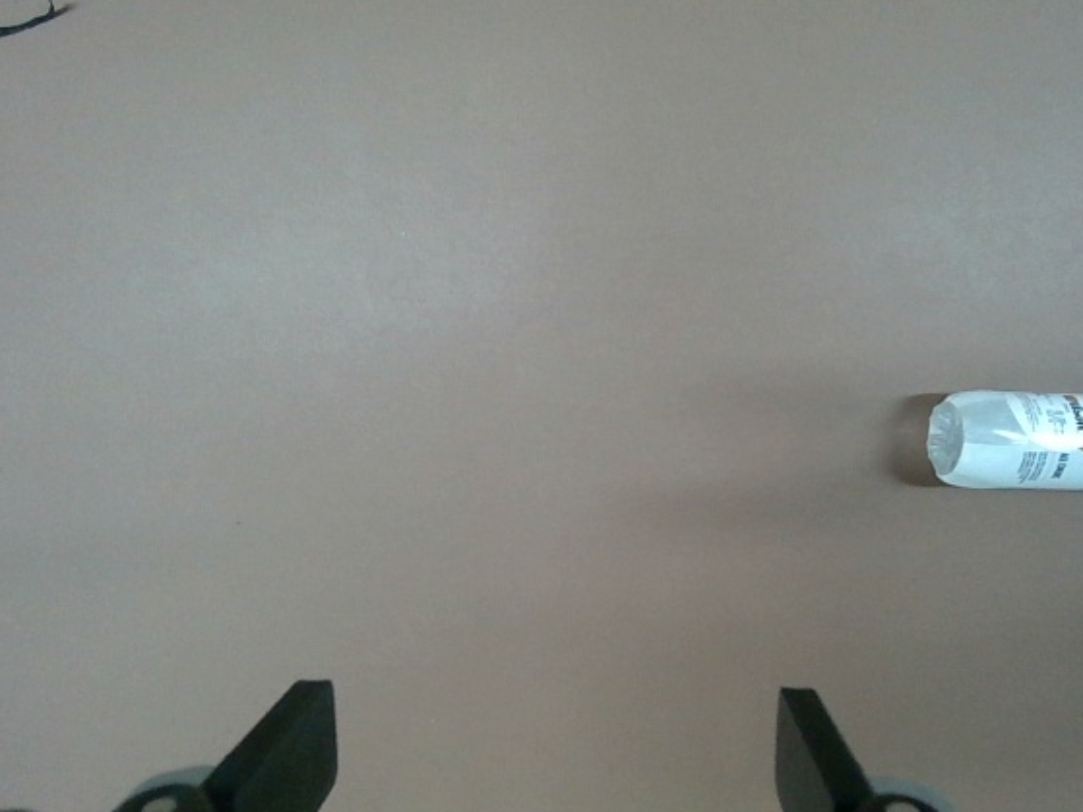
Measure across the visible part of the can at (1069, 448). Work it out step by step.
Actual span ≈ 7.1 cm
Opposite edges: (1069, 489), (1071, 394)
Span in pixels = √((1071 − 1069)² + (489 − 394)²) = 95 px
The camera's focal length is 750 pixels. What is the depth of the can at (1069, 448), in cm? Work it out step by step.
Depth = focal length × actual span / span in pixels = 750 × 7.1 / 95 = 56.1 cm
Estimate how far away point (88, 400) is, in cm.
59.6
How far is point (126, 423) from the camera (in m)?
0.600
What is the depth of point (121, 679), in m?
0.635
